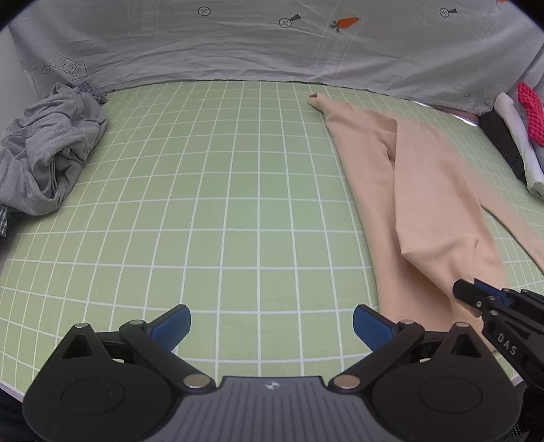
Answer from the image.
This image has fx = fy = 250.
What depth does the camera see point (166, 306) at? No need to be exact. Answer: about 233mm
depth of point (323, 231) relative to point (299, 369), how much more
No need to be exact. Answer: about 79mm
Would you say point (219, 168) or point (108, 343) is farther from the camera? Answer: point (219, 168)
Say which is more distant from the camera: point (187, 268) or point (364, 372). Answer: point (187, 268)
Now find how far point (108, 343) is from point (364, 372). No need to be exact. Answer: about 88mm
